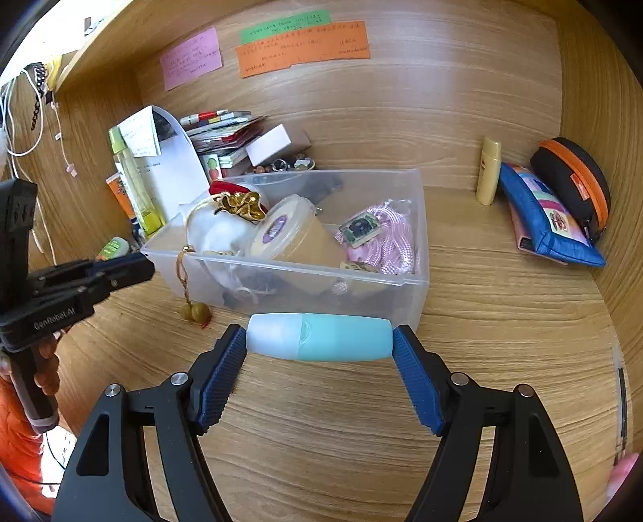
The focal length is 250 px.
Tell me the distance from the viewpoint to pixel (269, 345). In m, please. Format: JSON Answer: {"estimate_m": 0.111}
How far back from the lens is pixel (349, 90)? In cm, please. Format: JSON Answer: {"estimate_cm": 29.7}
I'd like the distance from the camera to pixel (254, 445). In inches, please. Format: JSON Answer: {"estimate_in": 5.2}
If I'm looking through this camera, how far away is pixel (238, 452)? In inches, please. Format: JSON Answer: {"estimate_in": 5.1}
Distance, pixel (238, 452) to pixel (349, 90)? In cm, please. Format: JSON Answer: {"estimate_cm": 43.4}
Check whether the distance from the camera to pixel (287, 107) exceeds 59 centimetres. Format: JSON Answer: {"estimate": false}
